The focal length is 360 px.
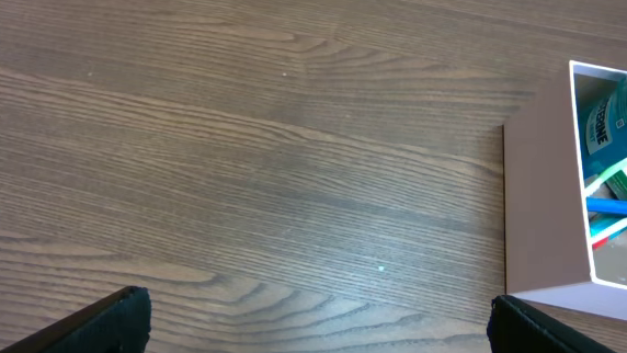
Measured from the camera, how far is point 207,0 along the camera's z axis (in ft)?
1.44

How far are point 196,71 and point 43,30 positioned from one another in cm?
18.4

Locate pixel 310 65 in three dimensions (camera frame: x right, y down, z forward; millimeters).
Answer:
(-3, -127, 407)

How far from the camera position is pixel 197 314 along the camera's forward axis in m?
0.30

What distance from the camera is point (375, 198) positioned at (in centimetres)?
34.6

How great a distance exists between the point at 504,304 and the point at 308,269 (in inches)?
9.45

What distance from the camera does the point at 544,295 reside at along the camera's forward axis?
282 millimetres

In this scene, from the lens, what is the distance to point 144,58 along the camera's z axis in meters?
0.40

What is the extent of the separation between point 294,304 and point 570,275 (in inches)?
8.18

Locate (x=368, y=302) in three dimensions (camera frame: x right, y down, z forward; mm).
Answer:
(48, 110, 308)

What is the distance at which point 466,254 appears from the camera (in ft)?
1.08

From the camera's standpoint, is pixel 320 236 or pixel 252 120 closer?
pixel 320 236

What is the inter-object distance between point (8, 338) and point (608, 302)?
465mm

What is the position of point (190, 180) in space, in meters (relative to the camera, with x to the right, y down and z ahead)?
(-0.118, 0.004, 0.343)

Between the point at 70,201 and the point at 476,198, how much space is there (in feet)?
1.27

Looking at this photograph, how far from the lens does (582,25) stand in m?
0.46

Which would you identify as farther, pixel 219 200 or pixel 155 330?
pixel 219 200

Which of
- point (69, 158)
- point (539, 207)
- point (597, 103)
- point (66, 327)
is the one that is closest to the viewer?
point (66, 327)

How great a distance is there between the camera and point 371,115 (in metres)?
0.38

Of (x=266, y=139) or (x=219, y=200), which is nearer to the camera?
(x=219, y=200)

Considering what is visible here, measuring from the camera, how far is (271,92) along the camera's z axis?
38.9cm

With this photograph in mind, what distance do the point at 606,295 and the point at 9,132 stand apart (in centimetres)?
53.3

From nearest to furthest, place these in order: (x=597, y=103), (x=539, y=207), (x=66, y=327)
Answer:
1. (x=66, y=327)
2. (x=539, y=207)
3. (x=597, y=103)
